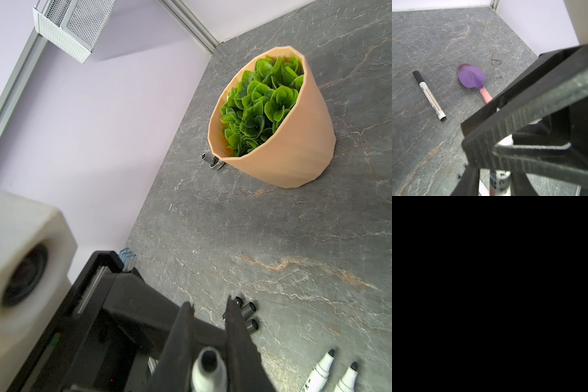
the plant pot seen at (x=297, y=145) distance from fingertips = 0.189 m
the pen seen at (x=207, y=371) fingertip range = 0.026 m
